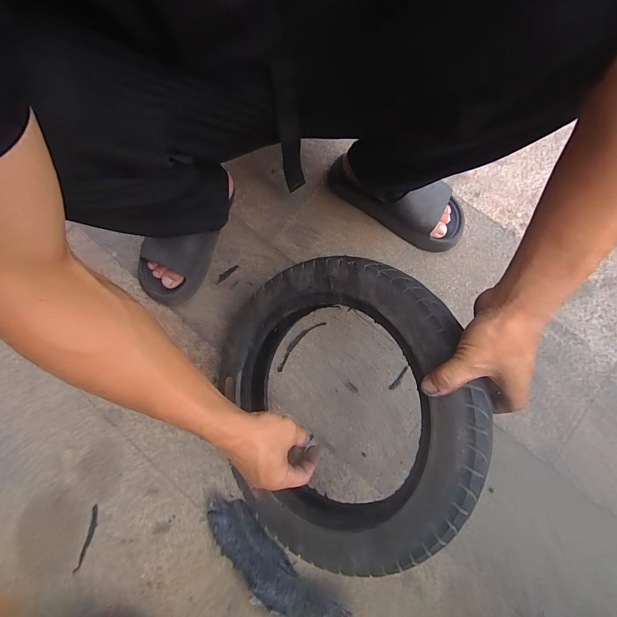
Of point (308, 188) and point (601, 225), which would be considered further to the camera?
point (308, 188)

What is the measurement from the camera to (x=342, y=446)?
52.7 cm

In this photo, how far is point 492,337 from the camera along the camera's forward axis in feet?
0.896

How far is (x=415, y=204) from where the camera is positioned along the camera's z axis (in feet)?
1.763

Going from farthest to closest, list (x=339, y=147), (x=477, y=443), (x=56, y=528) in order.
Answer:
(x=339, y=147)
(x=56, y=528)
(x=477, y=443)

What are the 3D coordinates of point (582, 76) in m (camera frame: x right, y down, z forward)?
(0.197, -0.167, 0.236)

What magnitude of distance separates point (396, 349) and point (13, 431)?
62.8 centimetres

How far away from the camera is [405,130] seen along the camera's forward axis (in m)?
0.449

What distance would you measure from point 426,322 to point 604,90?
0.206 m

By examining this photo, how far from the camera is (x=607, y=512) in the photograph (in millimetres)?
513

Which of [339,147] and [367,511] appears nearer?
[367,511]

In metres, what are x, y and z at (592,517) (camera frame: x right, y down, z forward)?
(0.444, 0.326, 0.512)

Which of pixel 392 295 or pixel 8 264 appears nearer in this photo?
pixel 8 264

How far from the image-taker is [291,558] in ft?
1.614

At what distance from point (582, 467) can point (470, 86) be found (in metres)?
0.588

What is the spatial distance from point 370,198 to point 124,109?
1.433ft

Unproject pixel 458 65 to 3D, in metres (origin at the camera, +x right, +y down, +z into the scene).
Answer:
(0.138, -0.223, 0.300)

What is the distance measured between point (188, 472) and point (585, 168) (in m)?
0.593

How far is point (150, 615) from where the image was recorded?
0.474m

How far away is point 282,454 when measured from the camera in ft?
1.140

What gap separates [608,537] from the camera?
50.7cm

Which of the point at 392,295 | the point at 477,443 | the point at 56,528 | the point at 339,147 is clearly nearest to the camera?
the point at 477,443

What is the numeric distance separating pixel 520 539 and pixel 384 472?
8.94 inches
